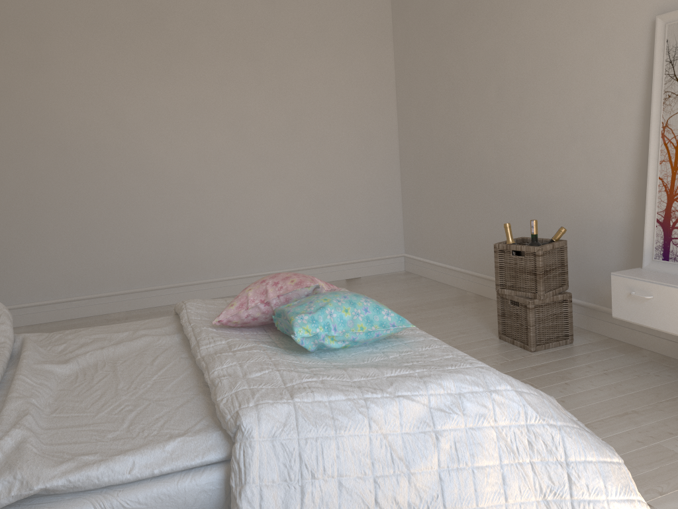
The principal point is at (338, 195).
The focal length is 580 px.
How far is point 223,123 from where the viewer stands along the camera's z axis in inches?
181

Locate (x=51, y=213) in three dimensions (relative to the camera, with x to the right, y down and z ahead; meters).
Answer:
(-2.05, 0.13, 4.16)

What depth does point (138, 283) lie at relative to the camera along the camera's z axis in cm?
440

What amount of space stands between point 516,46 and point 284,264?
246 centimetres

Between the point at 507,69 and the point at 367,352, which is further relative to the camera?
the point at 507,69

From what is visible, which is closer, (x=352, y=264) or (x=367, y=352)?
(x=367, y=352)

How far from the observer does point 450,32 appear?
14.1 feet

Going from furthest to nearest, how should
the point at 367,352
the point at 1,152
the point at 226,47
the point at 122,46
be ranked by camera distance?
the point at 226,47, the point at 122,46, the point at 1,152, the point at 367,352

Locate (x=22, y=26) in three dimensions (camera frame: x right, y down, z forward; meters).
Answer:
(-2.20, -1.17, 4.05)

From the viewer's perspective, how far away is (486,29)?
390 cm

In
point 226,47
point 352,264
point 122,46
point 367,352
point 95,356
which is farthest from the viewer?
point 352,264

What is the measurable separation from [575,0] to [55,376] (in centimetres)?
302

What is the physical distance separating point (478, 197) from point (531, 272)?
122cm

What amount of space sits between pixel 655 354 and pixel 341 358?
2.00m

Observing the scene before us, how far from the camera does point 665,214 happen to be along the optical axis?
2629 millimetres

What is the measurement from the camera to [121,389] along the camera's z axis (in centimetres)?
152

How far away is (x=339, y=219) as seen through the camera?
5.00 meters

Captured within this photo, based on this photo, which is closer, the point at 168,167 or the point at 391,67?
the point at 168,167

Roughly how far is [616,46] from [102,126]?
3.40 metres

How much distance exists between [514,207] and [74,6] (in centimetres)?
336

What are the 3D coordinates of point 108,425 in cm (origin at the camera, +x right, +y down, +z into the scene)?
(-52, 51, 131)

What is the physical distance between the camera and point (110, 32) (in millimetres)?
4265

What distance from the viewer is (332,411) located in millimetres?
1254
